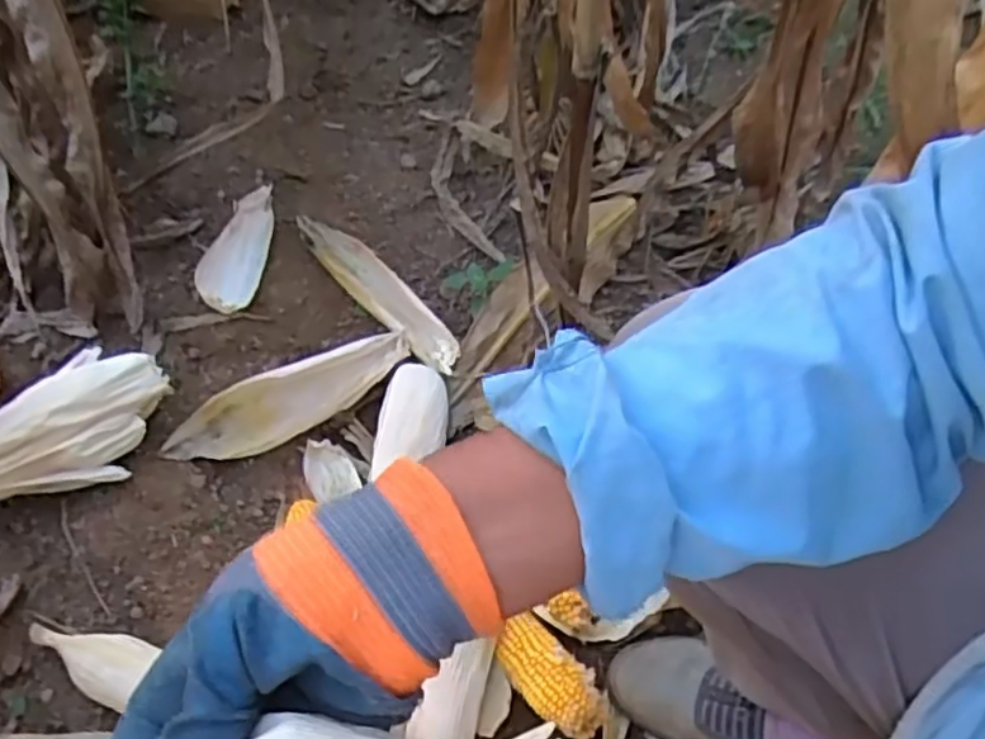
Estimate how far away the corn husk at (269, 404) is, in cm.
82.3
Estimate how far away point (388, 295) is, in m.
0.900
